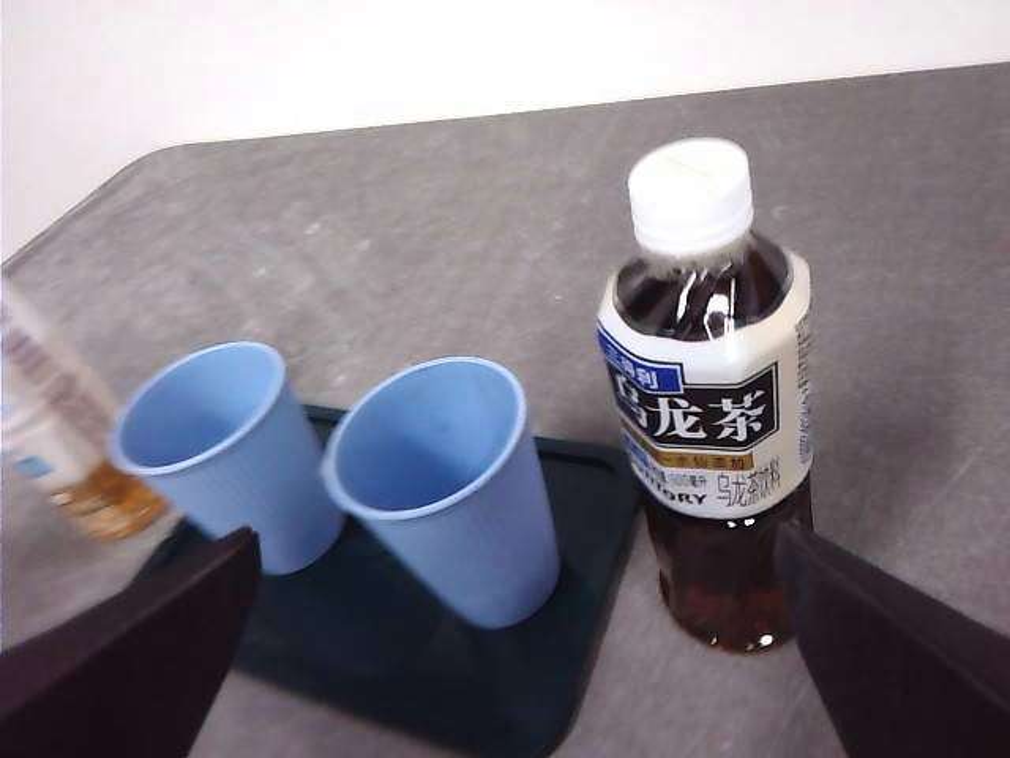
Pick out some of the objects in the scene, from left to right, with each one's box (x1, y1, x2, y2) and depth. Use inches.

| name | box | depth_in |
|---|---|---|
| clear plastic bottle | [0, 280, 166, 540] | 15.1 |
| blue plastic cup | [109, 343, 346, 573] | 14.8 |
| black tray | [235, 439, 638, 756] | 13.6 |
| blue plastic cup | [322, 357, 560, 629] | 13.3 |
| clear plastic bottle | [598, 139, 813, 652] | 7.1 |

